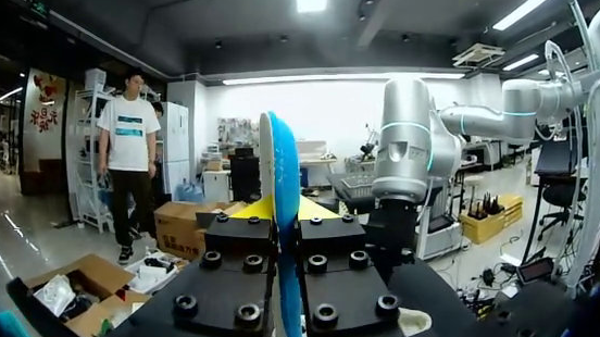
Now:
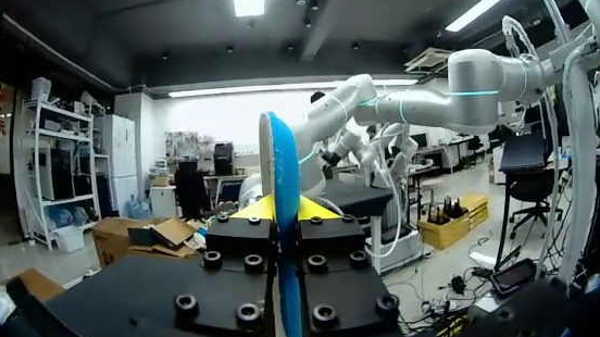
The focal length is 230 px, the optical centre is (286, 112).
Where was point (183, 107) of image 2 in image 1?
[236, 94]
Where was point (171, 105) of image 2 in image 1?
[224, 92]
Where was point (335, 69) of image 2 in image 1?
[386, 60]
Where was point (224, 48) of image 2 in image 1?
[278, 38]
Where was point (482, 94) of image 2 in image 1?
[525, 115]
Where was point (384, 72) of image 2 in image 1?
[433, 65]
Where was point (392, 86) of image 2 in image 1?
[441, 79]
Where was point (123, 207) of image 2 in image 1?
[175, 190]
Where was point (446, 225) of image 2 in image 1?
[483, 220]
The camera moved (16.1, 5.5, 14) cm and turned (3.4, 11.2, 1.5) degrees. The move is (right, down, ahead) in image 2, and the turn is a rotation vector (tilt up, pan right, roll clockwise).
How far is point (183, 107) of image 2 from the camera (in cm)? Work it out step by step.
In image 1: (236, 94)
Lens distortion: too large to triangulate
Depth by eye ≈ 487.2 cm
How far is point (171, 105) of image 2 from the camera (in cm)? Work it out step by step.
In image 1: (224, 92)
Lens distortion: too large to triangulate
Depth by eye ≈ 484.8 cm
